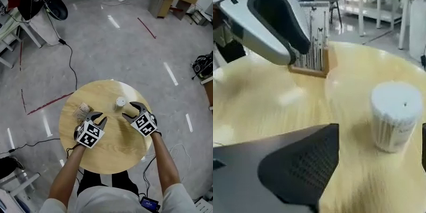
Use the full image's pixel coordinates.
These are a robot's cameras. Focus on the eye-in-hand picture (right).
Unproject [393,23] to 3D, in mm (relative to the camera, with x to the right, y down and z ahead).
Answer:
(1175, -1369, 1881)

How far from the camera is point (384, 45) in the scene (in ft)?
5.43

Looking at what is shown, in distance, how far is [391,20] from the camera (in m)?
1.85

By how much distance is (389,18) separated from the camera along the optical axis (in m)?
1.95

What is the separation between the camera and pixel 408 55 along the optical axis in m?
1.39

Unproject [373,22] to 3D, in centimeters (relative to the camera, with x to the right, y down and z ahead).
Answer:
(93.2, -158.0, 227.2)

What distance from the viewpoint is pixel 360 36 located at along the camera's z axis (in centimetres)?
193.8

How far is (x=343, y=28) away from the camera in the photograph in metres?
2.28

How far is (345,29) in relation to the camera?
2.23 meters

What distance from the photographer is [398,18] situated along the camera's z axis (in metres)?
1.96
